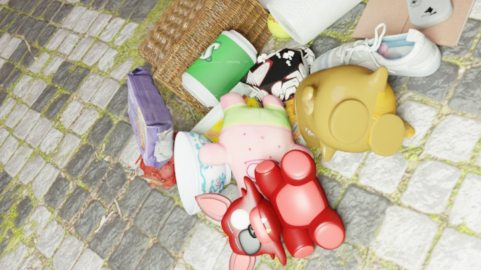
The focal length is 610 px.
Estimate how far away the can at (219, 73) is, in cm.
116.8
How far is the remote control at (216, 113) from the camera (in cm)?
118.6
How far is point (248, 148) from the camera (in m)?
0.978
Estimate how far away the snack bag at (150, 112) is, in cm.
115.3
